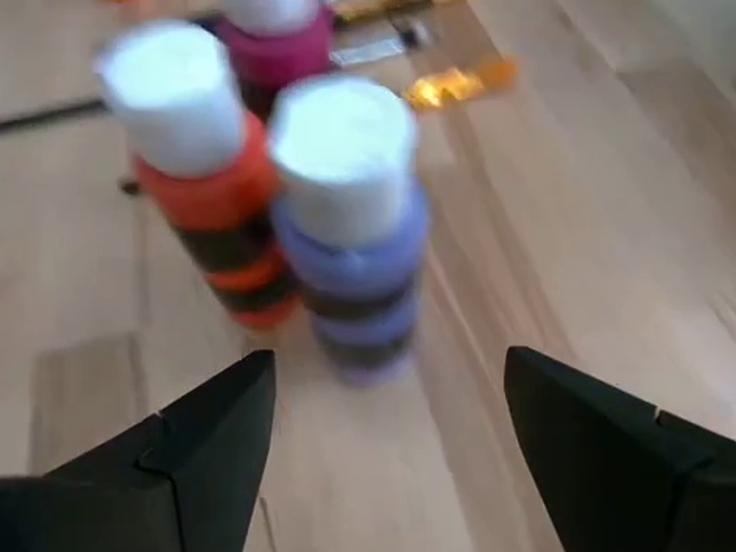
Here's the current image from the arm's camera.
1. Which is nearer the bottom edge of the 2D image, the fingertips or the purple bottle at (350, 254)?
The fingertips.
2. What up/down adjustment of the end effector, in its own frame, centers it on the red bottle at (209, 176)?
Up 37 mm.
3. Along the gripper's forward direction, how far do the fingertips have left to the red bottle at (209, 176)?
About 23 mm.
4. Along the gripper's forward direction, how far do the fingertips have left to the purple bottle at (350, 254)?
About 9 mm.
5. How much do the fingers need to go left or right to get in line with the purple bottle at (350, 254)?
Left 11 mm.
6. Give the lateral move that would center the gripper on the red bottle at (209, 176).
Left 44 mm.
